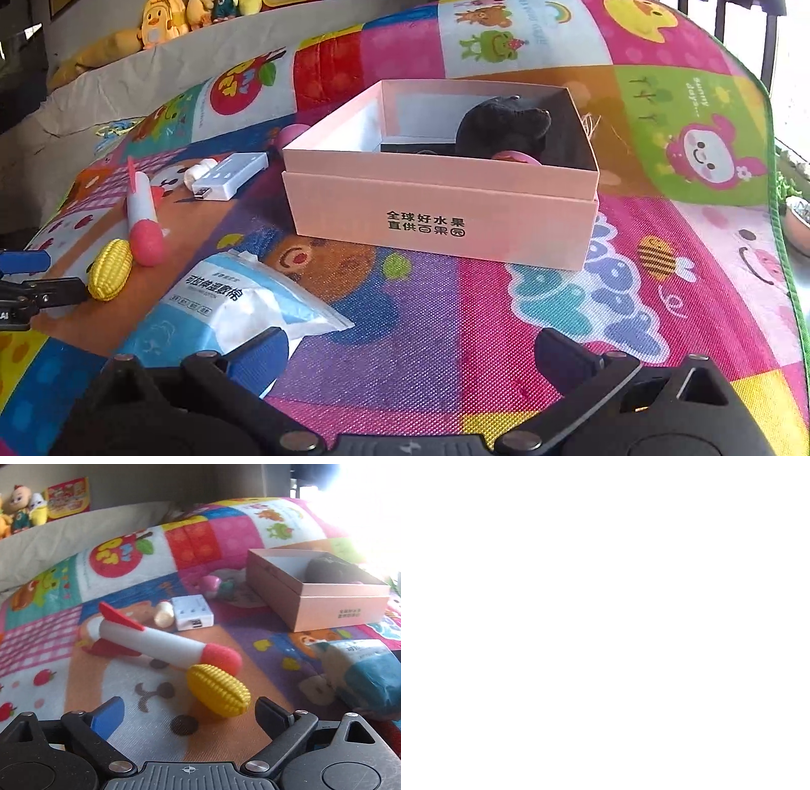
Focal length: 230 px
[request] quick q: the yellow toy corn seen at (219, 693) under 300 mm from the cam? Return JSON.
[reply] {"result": true}
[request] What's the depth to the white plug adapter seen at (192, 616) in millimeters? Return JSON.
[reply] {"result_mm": 300}
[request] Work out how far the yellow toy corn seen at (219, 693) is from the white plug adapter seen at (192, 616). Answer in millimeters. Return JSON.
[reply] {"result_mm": 148}
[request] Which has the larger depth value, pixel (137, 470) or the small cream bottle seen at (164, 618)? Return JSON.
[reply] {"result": "pixel (137, 470)"}
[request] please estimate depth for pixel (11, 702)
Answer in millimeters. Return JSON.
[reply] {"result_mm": 187}
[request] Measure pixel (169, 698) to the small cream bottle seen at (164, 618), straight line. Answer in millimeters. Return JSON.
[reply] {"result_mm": 130}
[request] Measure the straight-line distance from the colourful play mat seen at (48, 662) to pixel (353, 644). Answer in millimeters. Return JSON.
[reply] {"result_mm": 352}
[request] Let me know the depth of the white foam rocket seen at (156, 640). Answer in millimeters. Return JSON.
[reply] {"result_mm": 234}
